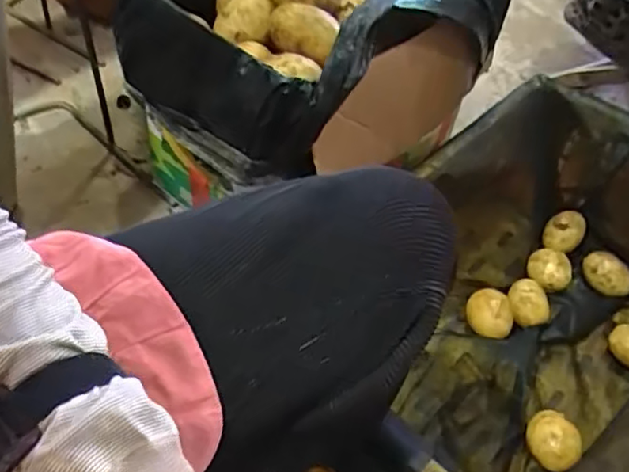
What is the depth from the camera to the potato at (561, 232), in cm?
92.9
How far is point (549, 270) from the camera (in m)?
0.88
